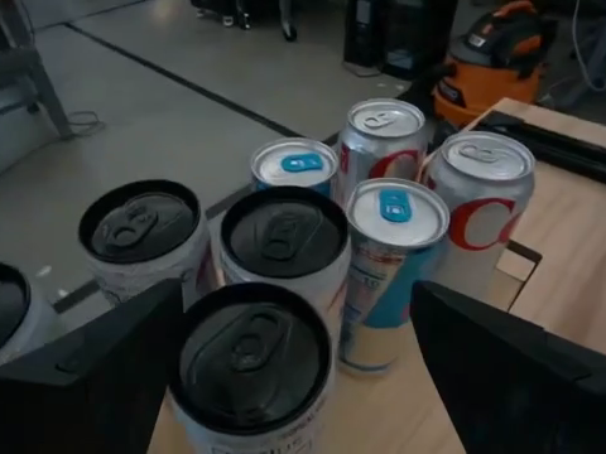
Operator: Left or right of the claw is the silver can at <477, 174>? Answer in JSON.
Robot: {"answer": "right"}
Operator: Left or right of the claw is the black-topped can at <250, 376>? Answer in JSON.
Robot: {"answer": "left"}
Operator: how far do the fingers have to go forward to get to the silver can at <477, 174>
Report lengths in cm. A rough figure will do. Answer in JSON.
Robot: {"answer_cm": 14}
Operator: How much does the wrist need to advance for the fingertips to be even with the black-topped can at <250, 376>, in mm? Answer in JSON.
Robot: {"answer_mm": 6}
